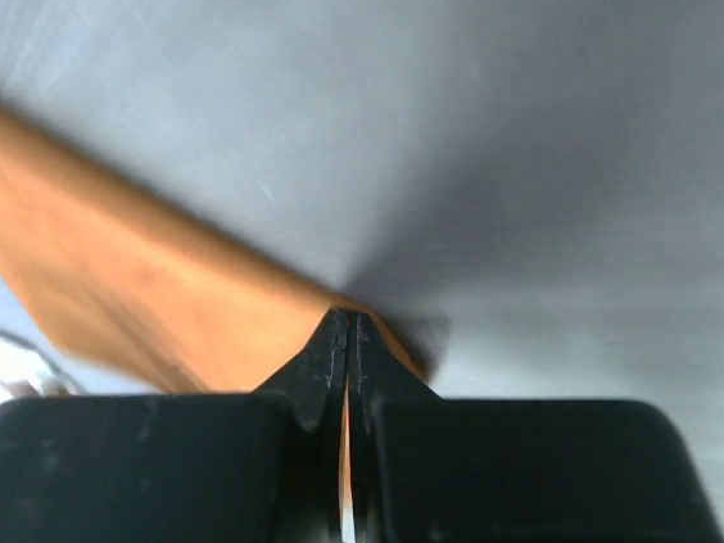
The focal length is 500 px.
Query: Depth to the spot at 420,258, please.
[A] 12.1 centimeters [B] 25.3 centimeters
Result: A
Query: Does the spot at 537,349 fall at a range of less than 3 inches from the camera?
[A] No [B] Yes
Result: A
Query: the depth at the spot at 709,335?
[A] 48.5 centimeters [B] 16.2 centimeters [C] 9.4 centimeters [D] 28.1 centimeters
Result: C
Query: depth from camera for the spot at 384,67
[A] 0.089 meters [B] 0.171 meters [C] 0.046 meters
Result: A
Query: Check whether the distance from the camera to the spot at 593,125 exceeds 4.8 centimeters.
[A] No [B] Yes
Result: B
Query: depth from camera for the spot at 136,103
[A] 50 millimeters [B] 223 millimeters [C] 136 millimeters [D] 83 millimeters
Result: C
